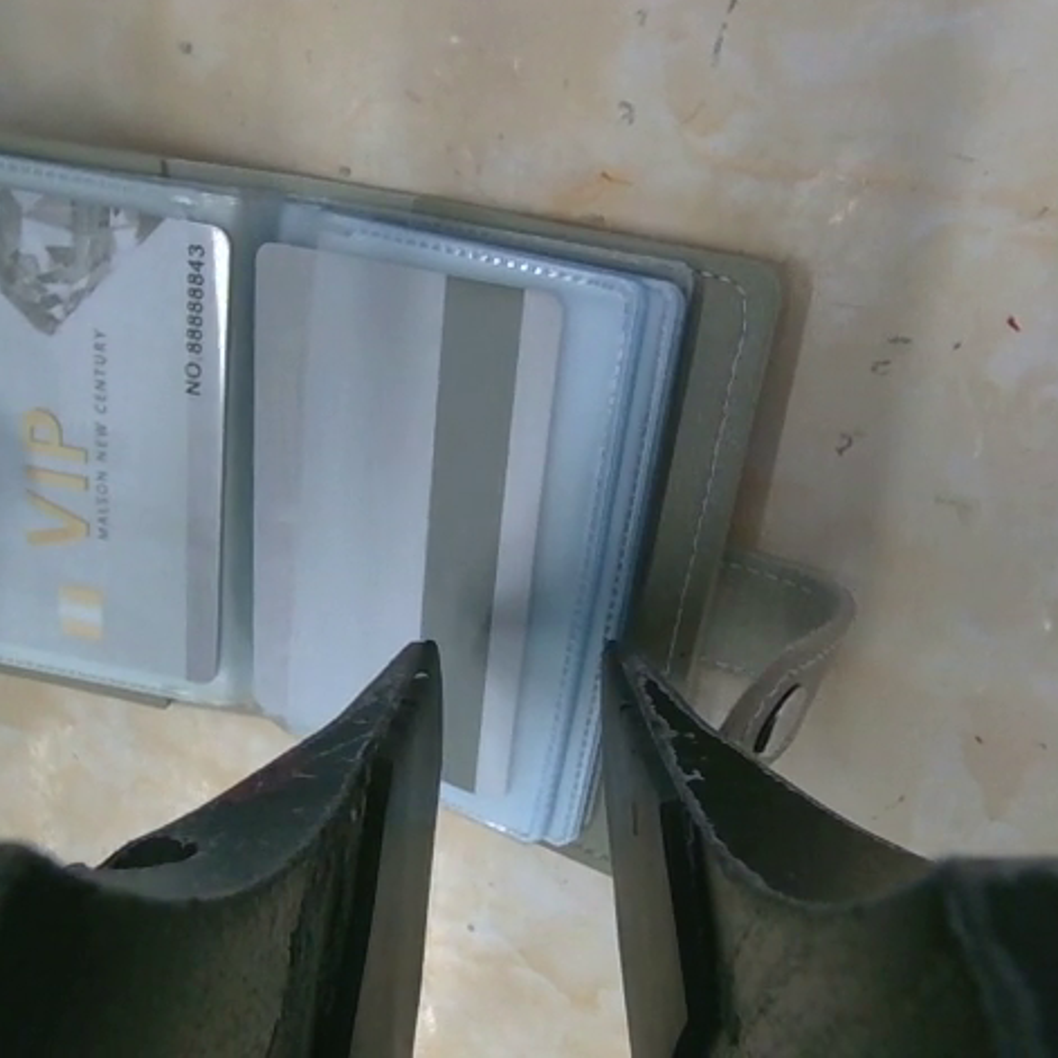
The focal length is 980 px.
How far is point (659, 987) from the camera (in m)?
0.08
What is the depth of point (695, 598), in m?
0.15
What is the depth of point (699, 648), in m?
0.15
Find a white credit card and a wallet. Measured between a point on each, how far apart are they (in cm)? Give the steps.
White credit card: at (61, 288), depth ≈ 15.6 cm
Wallet: at (293, 418), depth ≈ 15.8 cm
Gap in the image plane ≈ 4.3 cm
Depth gap = 15.8 − 15.6 = 0.2 cm
Straight-line distance = √(gap in the image plane² + depth gap²) = √(4.3² + 0.2²) = 4.3 cm
